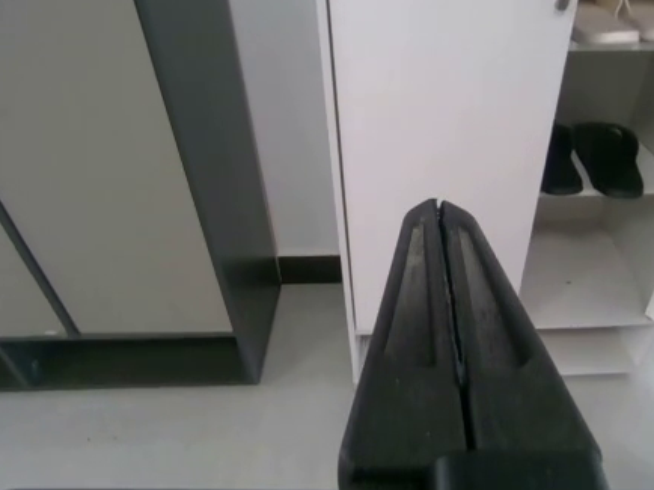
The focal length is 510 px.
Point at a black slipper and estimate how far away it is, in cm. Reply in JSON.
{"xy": [606, 142], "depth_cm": 78.4}
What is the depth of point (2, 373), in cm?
85.4
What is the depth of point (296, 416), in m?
0.834
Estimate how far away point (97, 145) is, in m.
0.584
